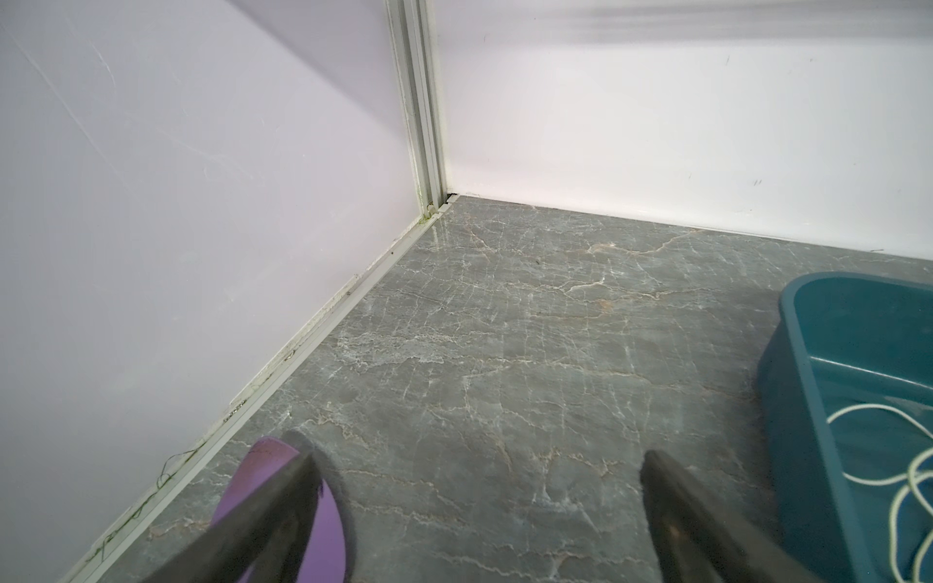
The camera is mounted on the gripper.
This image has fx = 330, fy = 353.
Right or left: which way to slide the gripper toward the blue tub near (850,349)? right
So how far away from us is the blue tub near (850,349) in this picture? 0.22 m
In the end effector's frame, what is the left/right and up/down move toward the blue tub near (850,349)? right: 0.25 m / down: 0.04 m
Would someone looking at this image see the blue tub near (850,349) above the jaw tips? yes
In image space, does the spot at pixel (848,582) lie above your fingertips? no
